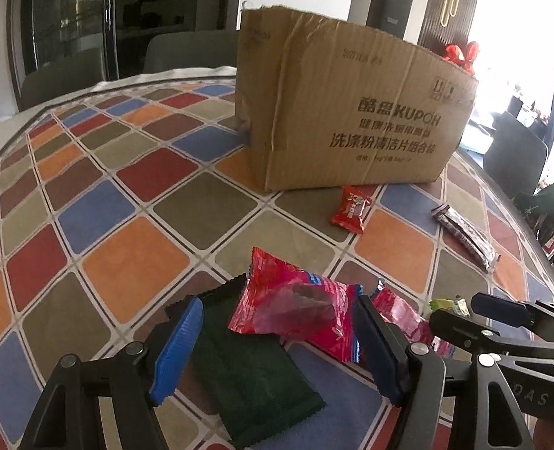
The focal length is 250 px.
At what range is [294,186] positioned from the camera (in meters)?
0.216

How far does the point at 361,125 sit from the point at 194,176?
155mm

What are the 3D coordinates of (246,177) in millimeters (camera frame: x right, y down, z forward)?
(-29, -45, 233)

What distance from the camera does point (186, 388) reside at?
10.7 centimetres

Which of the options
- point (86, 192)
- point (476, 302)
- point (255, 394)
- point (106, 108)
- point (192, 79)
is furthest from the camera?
point (192, 79)

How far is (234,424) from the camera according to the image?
9.3 centimetres

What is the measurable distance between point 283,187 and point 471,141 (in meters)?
3.148

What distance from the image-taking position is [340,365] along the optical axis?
0.126 metres

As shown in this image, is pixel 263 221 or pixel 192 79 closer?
pixel 263 221

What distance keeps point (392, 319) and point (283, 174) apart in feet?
0.445

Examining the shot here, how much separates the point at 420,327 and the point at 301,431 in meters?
0.095

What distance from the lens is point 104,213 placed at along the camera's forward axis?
181mm

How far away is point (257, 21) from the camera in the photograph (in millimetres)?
152

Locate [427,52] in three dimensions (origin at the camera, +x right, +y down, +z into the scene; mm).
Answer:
(118, -137, 135)

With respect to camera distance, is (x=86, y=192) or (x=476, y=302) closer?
(x=476, y=302)

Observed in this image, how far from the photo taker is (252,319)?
11.5 cm

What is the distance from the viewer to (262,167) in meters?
0.198

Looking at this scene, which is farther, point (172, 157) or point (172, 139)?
point (172, 139)

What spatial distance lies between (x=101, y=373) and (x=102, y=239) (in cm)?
13.7

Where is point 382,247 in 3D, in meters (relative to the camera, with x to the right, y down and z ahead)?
(0.086, 0.018, 0.193)

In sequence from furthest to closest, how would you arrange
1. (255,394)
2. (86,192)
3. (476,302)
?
(86,192)
(476,302)
(255,394)

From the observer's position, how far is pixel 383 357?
72 millimetres

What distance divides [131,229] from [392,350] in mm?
189
